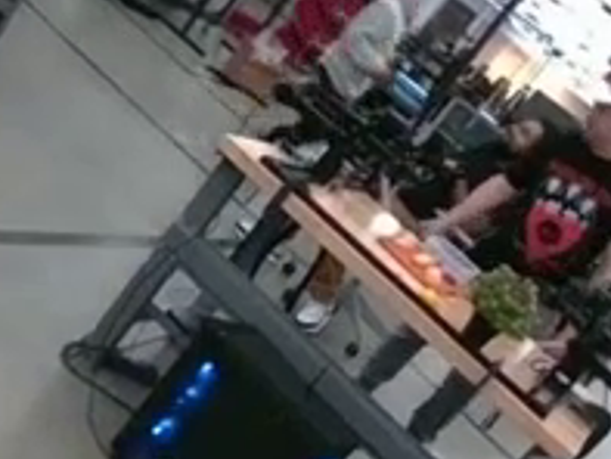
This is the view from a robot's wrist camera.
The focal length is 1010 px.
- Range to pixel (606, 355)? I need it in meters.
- 2.741 meters
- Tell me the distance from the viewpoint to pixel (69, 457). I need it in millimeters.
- 2562 millimeters
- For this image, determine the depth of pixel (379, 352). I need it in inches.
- 111.3 inches
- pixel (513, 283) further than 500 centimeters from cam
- no
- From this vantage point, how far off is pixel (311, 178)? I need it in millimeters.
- 2801 millimeters
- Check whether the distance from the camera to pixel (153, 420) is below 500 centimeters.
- yes
